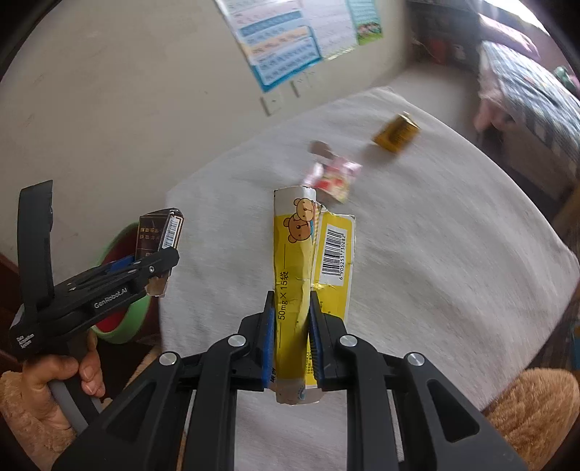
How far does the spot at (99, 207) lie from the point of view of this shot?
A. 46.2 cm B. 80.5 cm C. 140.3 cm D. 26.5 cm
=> A.
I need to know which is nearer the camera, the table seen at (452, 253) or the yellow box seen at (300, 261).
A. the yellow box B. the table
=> A.
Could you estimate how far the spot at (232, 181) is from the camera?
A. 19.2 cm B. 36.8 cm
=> B.
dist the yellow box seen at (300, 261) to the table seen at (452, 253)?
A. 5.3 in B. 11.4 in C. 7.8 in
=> C.
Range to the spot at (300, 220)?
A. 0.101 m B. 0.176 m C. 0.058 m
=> A.
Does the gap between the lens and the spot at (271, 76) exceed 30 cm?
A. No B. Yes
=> B.
